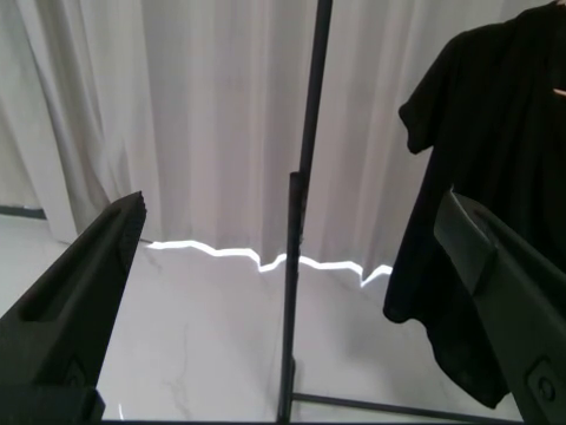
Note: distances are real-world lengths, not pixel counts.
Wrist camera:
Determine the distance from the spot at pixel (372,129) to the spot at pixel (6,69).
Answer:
I'd say 4.2 feet.
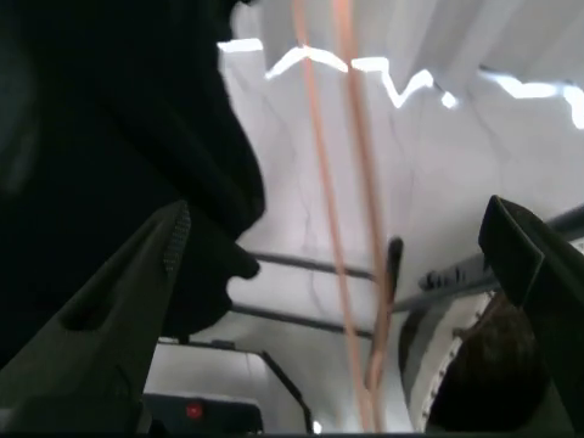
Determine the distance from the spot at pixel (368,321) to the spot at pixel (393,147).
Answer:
I'd say 1.7 feet.
